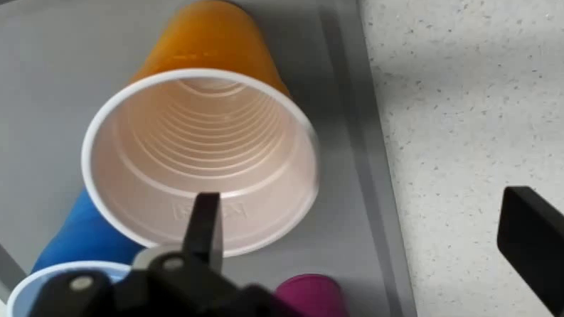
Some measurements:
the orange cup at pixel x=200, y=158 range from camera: 10.2 inches
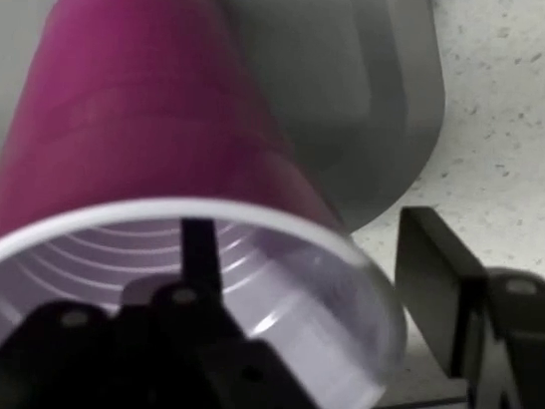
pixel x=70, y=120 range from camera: 5.3 inches
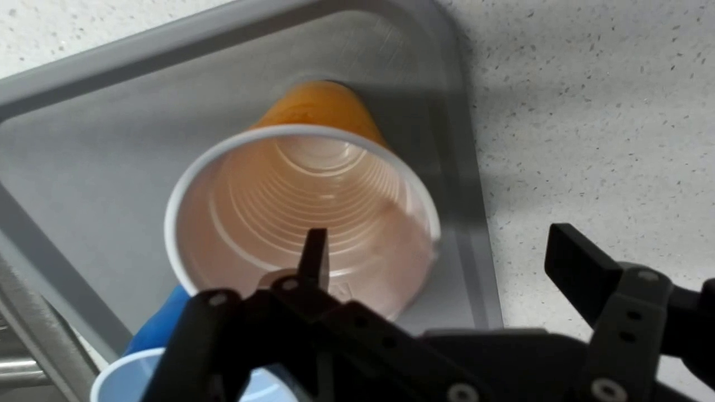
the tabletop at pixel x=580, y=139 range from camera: 10.1 inches
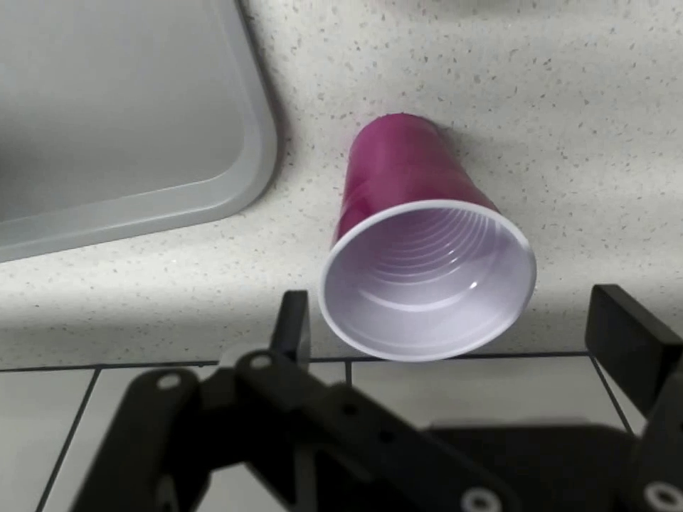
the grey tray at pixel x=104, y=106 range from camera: 11.2 inches
